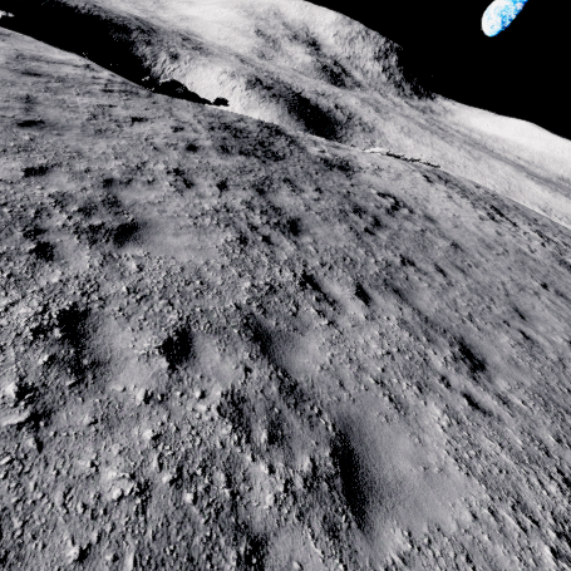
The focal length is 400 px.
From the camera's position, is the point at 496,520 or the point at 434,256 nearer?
the point at 496,520

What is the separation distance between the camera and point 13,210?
471 cm

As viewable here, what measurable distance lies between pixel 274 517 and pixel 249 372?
4.76 ft

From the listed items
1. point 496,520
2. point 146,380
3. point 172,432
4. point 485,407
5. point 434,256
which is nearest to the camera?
point 172,432

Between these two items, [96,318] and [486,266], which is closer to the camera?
[96,318]

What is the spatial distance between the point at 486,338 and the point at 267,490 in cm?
629

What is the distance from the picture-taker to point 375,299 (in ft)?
24.5

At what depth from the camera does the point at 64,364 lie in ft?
10.6

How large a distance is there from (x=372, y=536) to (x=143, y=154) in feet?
26.8

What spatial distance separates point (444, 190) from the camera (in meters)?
23.8

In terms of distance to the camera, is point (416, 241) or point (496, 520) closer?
point (496, 520)

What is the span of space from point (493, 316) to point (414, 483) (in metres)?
6.30

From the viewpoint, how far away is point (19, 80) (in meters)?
9.29

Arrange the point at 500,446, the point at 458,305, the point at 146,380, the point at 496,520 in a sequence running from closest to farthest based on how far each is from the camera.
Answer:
the point at 146,380 → the point at 496,520 → the point at 500,446 → the point at 458,305

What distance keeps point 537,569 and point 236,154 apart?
1085cm

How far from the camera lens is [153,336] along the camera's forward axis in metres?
4.02

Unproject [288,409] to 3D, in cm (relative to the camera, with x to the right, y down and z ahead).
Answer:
(0, 119, 412)

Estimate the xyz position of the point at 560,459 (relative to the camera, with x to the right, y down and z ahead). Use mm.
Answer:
(3298, 2072, 5610)

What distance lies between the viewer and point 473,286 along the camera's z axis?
10.6m

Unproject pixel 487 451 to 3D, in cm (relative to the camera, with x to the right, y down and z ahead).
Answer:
(225, 184, 512)

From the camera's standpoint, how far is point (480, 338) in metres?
8.04

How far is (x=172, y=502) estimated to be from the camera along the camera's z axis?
280 cm

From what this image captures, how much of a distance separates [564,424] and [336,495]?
454 centimetres
